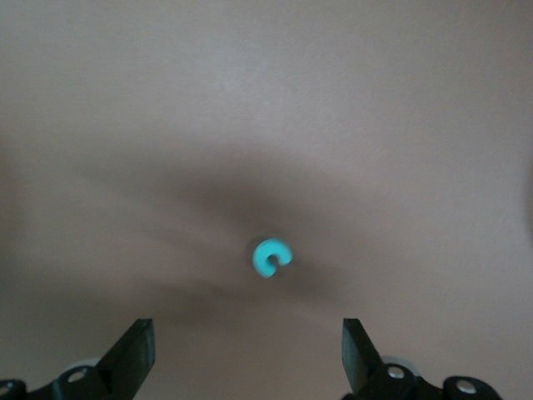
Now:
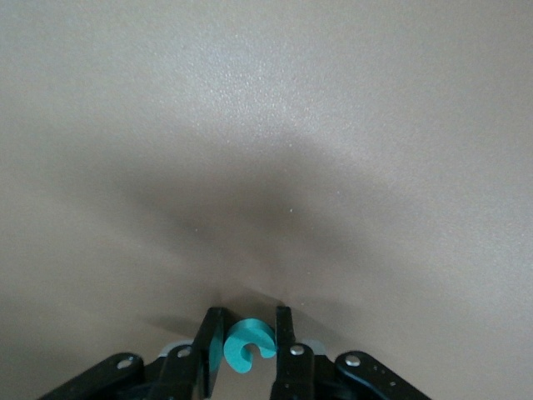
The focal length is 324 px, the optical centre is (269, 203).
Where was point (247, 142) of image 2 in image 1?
[258, 113]
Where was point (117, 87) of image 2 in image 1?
[168, 83]
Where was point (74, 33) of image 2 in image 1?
[137, 49]
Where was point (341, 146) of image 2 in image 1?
[323, 111]
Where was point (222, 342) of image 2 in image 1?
[251, 257]
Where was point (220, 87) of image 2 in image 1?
[237, 77]
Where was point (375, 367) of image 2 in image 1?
on the gripper
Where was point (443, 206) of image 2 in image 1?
[398, 148]
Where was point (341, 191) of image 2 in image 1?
[325, 143]
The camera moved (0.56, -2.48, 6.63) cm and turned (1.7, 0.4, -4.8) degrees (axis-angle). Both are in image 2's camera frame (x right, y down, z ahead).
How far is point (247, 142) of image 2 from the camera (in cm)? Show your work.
In image 1: (258, 113)
Lens distortion: small
Corrected for the turn = (258, 113) rotated by (-1.7, -0.4, 4.8) degrees = (263, 123)
Disparity in y = 123 - 142 = -19 px
Pixels from centre = 123 - 203 = -80 px
Depth = (focal length * move down - pixels from centre * move ahead) / disparity = (324 * (-2.48) - (-80) * 6.63) / (-19) = (-803.52 - (-530.4)) / (-19) = -273.12 / (-19) = 14.4 cm
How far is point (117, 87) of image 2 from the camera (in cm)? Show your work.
In image 1: (168, 83)
Lens distortion: small
Corrected for the turn = (168, 83) rotated by (-1.7, -0.4, 4.8) degrees = (177, 86)
Disparity in x = 177 - 117 = 60 px
Pixels from centre = 177 - 269 = -92 px
Depth = (focal length * move right - pixels from centre * move ahead) / disparity = (324 * 0.56 - (-92) * 6.63) / 60 = (181.44 - (-609.96)) / 60 = 791.4 / 60 = 13.2 cm
